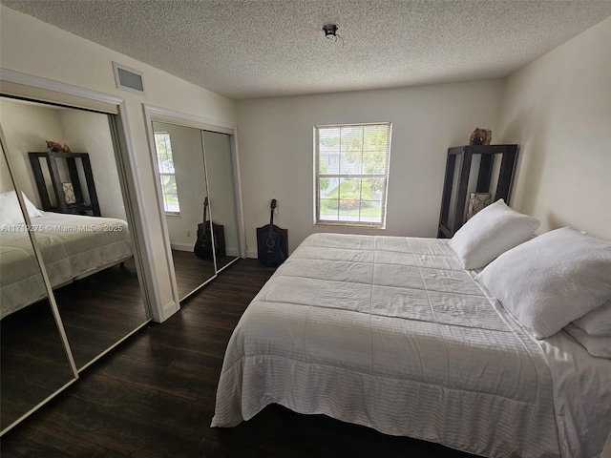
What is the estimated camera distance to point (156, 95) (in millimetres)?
2250

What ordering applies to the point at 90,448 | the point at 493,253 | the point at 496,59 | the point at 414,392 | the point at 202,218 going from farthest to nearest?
the point at 202,218, the point at 496,59, the point at 493,253, the point at 90,448, the point at 414,392

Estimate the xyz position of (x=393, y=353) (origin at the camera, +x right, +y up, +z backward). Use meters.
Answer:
(0.40, -0.57, -1.13)

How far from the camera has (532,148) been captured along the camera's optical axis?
2205mm

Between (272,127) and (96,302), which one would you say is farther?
(272,127)

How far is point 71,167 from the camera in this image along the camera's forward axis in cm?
175

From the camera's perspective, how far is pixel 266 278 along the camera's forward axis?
10.8ft

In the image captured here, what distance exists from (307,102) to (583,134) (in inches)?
104

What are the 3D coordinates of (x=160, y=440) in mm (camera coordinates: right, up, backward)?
(-808, -1182, -1383)

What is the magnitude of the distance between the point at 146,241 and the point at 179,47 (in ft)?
5.20

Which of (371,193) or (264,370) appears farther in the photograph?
(371,193)

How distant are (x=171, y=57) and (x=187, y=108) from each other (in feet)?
2.16

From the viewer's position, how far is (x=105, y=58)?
1.80 meters

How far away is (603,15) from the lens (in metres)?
1.49

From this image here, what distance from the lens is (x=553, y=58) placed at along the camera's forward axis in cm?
196

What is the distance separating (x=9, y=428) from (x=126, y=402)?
1.87 ft

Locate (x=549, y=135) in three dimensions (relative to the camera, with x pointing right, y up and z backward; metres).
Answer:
(1.95, 0.75, -1.98)

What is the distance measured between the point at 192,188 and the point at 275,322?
221cm

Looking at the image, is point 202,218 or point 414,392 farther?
point 202,218

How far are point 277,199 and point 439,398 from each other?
3058 millimetres

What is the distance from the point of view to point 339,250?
2246 millimetres

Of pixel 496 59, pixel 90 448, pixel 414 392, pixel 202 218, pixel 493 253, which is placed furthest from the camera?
pixel 202 218

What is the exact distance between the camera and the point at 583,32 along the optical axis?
1.68 m
